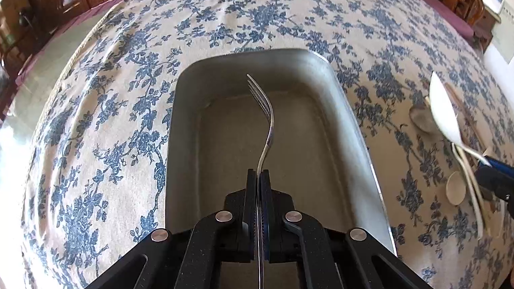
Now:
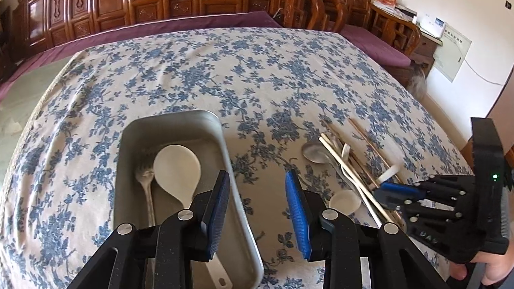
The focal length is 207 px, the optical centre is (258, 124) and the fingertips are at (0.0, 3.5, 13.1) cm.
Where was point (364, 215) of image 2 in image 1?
[467, 203]
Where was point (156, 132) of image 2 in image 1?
[228, 78]
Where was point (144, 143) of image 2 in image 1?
[209, 95]
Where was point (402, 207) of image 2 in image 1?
[512, 197]
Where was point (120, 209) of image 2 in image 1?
[173, 192]
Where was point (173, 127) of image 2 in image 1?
[253, 71]
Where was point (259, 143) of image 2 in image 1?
[364, 101]
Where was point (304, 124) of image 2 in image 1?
[407, 83]
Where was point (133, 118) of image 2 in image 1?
[190, 63]
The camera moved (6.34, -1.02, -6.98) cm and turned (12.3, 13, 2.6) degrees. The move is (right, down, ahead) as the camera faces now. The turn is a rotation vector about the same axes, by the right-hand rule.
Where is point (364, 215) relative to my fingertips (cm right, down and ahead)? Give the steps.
In image 1: (467, 203)
Lens distortion: too large to triangulate
Depth ≈ 22.1 cm
Right of the camera ≈ 13.7 cm
Down from the camera ≈ 11.6 cm
Offset = (right, down, depth) − fingertips = (13.7, 11.6, 22.1) − (0.0, 3.5, 13.1) = (13.7, 8.1, 9.0) cm
Would the fingertips close on that exact spot? no
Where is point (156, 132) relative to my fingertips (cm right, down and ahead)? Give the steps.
In image 1: (228, 78)
Lens distortion: too large to triangulate
Depth ≈ 24.3 cm
Right of the camera ≈ -13.1 cm
Down from the camera ≈ 1.0 cm
Offset = (right, down, depth) − fingertips = (-13.1, 1.0, 24.3) − (0.0, 3.5, 13.1) = (-13.1, -2.5, 11.2) cm
Would the fingertips close on that exact spot? no
